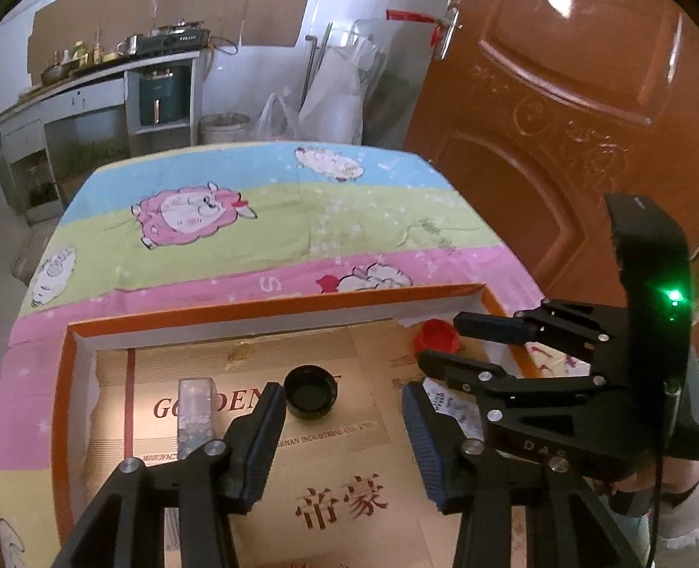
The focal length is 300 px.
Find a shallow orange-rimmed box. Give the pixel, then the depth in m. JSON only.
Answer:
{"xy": [271, 310], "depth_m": 0.173}

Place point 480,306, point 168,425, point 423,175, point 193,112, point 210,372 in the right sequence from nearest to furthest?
point 168,425
point 210,372
point 480,306
point 423,175
point 193,112

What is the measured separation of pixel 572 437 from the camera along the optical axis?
0.08m

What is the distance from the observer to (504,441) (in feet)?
0.34

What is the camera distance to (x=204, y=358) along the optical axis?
0.16 m

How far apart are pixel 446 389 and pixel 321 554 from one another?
121 millimetres

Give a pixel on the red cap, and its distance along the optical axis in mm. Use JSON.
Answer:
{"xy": [435, 334], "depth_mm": 204}

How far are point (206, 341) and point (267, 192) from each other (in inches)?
7.51

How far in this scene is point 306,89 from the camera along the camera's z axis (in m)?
1.50

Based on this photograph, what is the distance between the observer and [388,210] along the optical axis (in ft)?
1.08

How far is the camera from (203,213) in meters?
0.26

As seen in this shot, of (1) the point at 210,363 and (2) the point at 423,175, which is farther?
(2) the point at 423,175

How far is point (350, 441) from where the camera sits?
15.0 cm

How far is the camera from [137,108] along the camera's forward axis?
997 mm

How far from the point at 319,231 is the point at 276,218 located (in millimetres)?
44

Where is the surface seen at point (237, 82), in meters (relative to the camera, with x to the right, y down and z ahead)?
(-0.630, -1.180, 1.372)

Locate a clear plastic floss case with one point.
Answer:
[196,405]

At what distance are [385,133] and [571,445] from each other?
149.1 centimetres

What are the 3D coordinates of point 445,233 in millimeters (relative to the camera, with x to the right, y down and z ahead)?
(109, -58, 329)

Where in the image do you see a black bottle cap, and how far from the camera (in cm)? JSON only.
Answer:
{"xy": [311, 399], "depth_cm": 15.5}

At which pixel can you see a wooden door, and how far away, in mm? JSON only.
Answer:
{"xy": [570, 116], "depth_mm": 397}

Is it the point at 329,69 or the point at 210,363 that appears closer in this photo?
the point at 210,363
